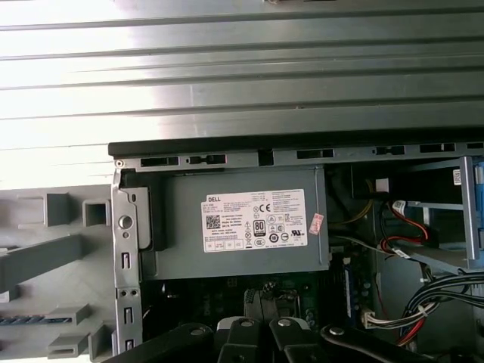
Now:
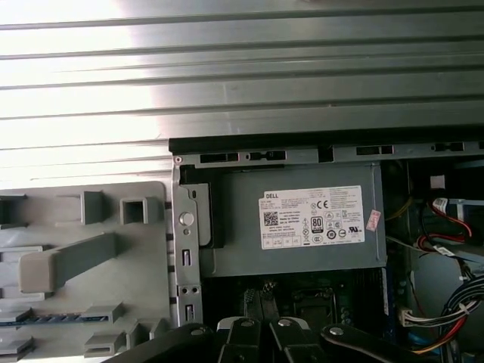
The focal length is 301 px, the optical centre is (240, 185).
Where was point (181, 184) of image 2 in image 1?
[120, 187]
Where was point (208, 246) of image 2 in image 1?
[147, 250]
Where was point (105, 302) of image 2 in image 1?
[71, 304]
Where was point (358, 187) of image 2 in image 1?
[301, 190]
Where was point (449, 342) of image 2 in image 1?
[408, 344]
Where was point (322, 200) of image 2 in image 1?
[265, 203]
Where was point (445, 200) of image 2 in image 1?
[403, 202]
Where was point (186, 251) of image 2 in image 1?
[125, 254]
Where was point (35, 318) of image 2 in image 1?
[0, 319]
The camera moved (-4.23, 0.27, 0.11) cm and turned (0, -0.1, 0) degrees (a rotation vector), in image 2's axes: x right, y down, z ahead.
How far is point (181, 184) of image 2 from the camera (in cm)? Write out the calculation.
Same point in image 1: (120, 187)
Lens distortion: small
Corrected for the turn = (120, 187) rotated by (0, 0.1, 0) degrees = (121, 187)
Disparity in x = 121 - 181 = -60 px
Pixels from centre = 121 - 240 = -119 px
Depth = (focal length * move right - pixels from centre * move ahead) / disparity = (301 * (-4.23) - (-119) * 0.11) / (-60) = (-1273.23 - (-13.09)) / (-60) = -1260.14 / (-60) = 21.0 cm
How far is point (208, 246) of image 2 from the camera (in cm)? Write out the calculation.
Same point in image 1: (147, 250)
Lens distortion: small
Corrected for the turn = (147, 250) rotated by (0, 0.1, 0) degrees = (148, 250)
Disparity in x = 148 - 208 = -60 px
Pixels from centre = 148 - 240 = -92 px
Depth = (focal length * move right - pixels from centre * move ahead) / disparity = (301 * (-4.23) - (-92) * 0.11) / (-60) = (-1273.23 - (-10.12)) / (-60) = -1263.11 / (-60) = 21.1 cm
